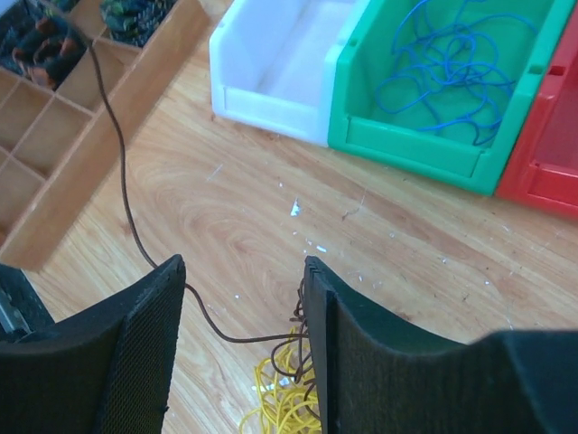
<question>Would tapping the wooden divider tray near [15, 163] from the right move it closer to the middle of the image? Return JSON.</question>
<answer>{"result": "no"}</answer>
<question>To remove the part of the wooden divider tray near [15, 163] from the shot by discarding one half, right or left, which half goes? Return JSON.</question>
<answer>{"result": "left"}</answer>
